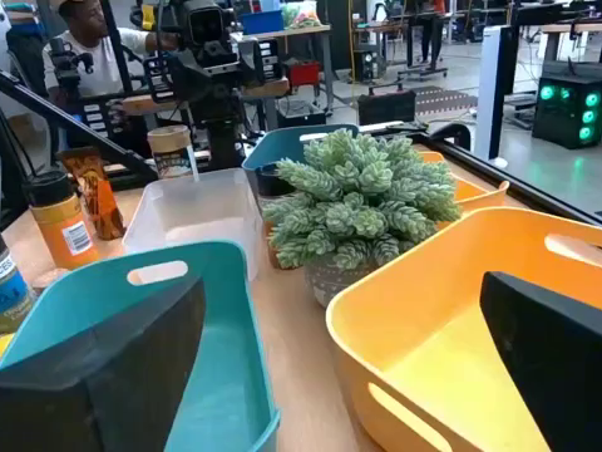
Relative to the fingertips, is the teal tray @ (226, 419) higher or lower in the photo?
Lower.
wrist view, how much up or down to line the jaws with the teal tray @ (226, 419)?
Down 15.3 cm.
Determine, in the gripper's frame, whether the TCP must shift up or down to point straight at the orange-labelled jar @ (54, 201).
Down.
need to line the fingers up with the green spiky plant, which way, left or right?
Right.
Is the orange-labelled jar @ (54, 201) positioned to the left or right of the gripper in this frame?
Left.
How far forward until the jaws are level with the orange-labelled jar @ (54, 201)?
Approximately 31.0 cm.
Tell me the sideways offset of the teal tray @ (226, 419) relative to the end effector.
Left 5.9 cm.
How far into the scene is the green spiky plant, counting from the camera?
Approximately 29.4 cm.
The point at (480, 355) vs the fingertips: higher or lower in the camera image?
Lower.
